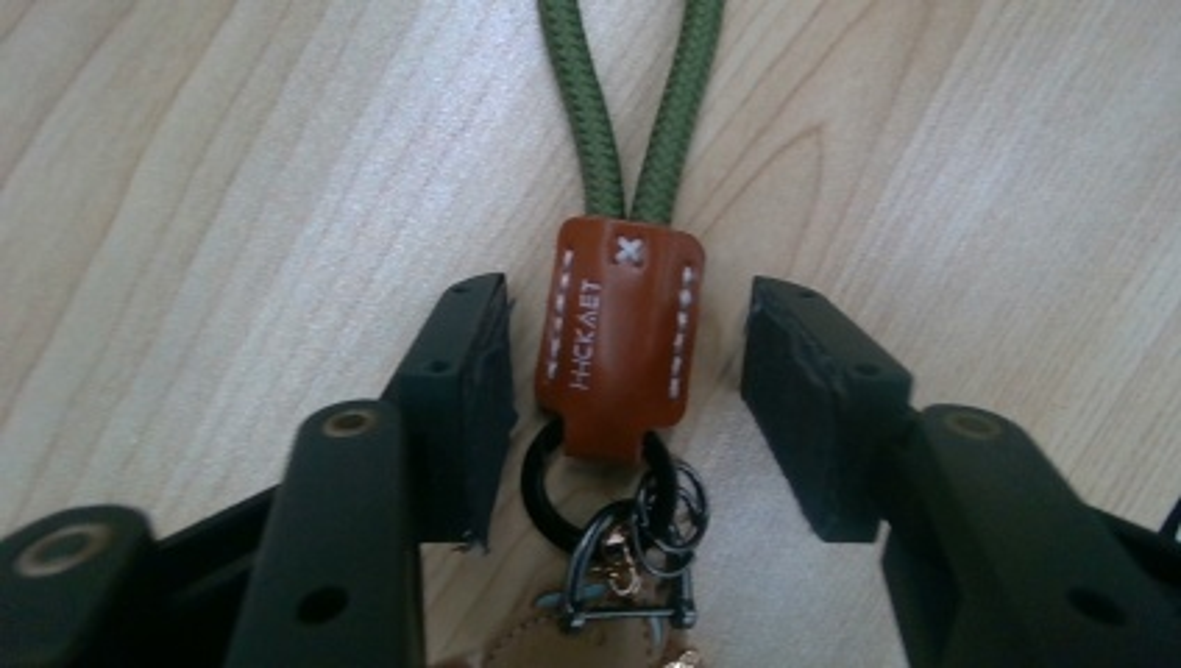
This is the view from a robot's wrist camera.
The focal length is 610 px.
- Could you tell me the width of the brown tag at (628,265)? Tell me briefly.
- Maybe 2.5 centimetres.
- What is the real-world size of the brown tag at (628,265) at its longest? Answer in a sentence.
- It's about 4.0 centimetres long.
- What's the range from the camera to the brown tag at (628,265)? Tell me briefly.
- 9.8 centimetres from the camera.
